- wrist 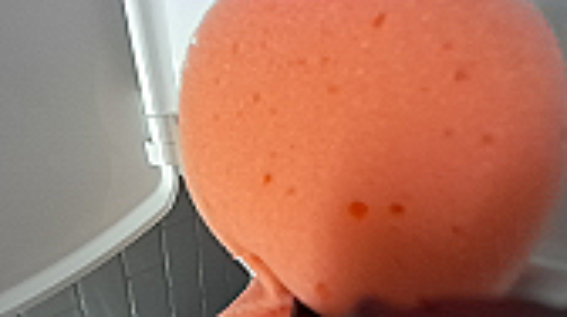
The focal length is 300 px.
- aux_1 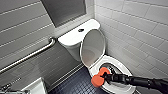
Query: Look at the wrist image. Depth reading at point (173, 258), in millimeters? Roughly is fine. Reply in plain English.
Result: Close to 645 millimetres.
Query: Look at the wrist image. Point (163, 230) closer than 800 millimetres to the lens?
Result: Yep.
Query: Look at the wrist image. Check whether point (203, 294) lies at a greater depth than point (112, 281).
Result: Yep.
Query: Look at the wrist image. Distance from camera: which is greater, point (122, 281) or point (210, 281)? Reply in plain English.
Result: Looks like point (210, 281).
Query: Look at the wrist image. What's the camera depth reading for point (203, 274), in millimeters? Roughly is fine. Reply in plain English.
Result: I'd say 724 millimetres.
